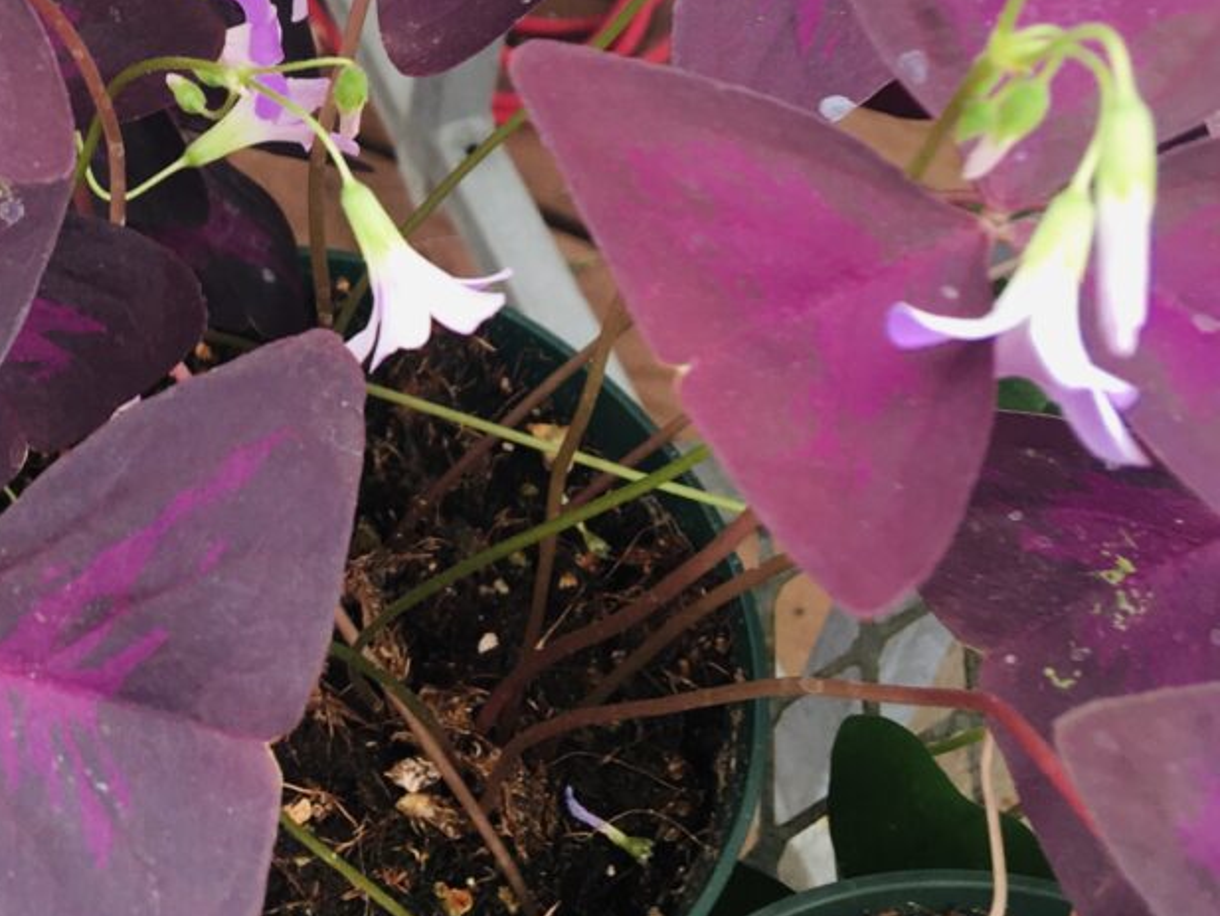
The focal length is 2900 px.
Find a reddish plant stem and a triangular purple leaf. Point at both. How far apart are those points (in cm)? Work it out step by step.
Reddish plant stem: pixel (799, 687), depth ≈ 27.7 cm
Triangular purple leaf: pixel (129, 734), depth ≈ 24.0 cm
Gap across the image ≈ 6.3 cm
Depth gap = 27.7 − 24.0 = 3.7 cm
Total distance = √(gap across the image² + depth gap²) = √(6.3² + 3.7²) = 7.3 cm
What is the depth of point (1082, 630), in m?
0.251
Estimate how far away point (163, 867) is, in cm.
23.2
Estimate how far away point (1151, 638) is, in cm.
25.1
